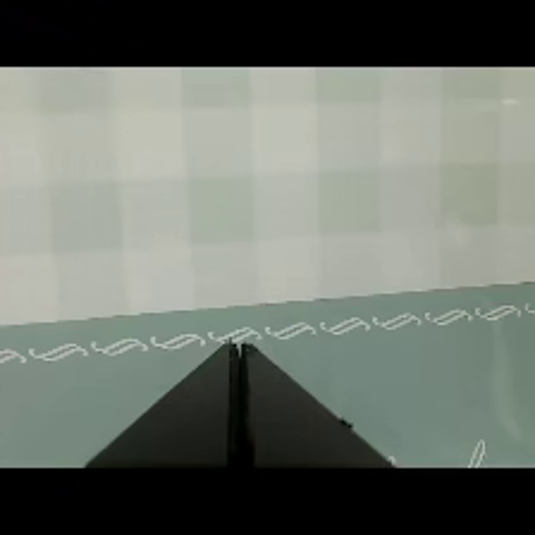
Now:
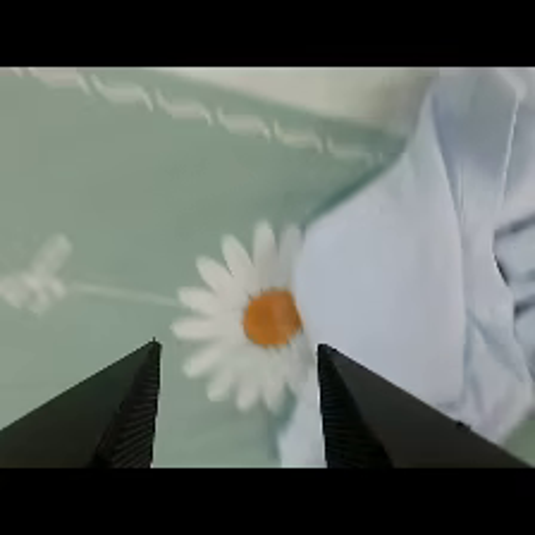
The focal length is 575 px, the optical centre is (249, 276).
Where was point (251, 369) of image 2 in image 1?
out of view
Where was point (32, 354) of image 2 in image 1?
out of view
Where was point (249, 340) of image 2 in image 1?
out of view
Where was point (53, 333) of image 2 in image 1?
out of view
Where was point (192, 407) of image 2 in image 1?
out of view
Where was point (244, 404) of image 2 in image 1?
out of view
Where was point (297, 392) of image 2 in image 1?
out of view
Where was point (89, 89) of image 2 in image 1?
out of view
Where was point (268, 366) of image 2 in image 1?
out of view
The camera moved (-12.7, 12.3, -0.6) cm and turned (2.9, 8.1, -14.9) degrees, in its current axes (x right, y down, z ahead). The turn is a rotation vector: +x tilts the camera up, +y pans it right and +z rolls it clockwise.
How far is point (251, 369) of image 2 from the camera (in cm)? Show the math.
Same point in image 1: out of view, so can't triangulate
Depth by eye ≈ 35.2 cm
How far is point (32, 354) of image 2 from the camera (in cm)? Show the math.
Same point in image 1: out of view, so can't triangulate
Depth by eye ≈ 31.8 cm
